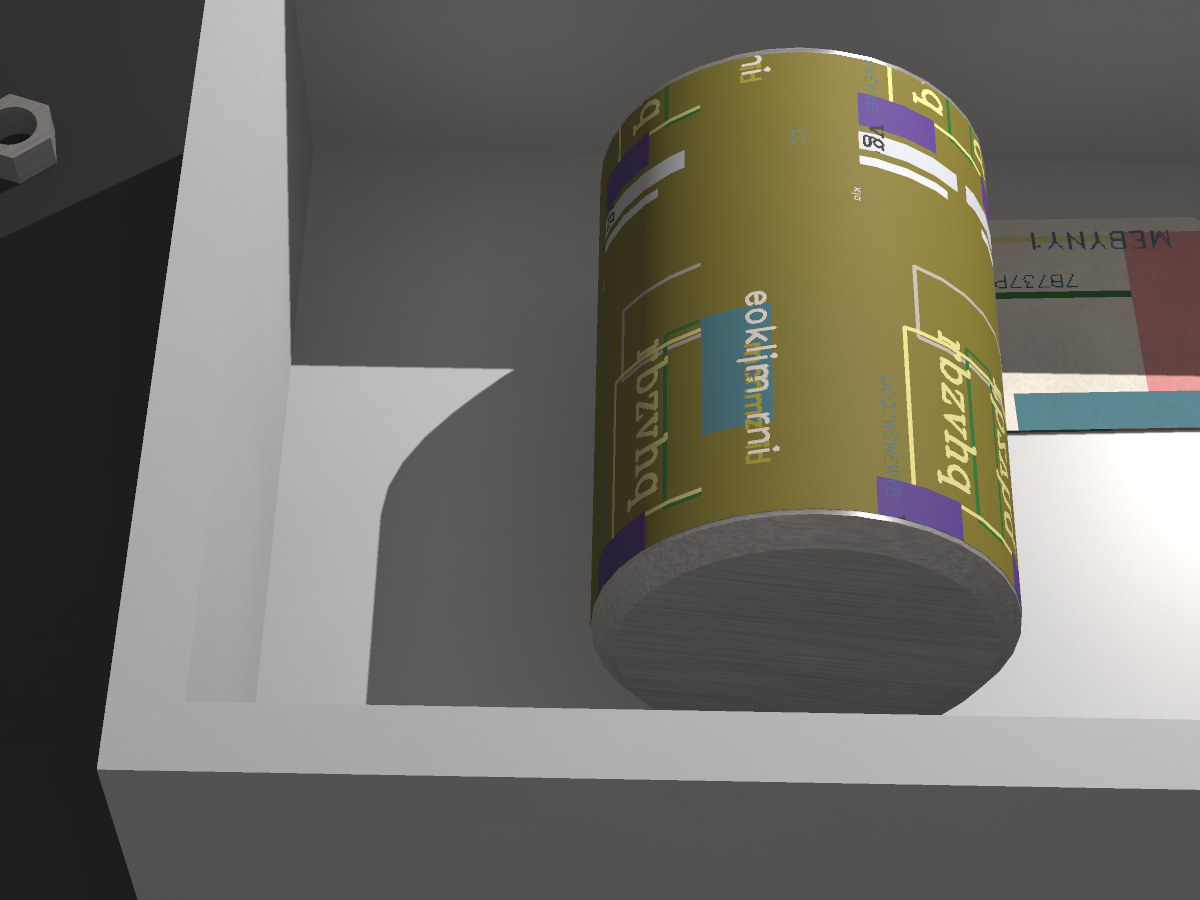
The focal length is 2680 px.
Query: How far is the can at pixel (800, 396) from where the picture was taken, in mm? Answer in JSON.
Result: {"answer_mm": 445}
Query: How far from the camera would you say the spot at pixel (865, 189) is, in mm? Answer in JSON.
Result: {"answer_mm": 472}
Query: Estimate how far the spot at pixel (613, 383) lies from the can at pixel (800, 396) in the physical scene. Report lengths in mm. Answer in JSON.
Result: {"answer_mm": 42}
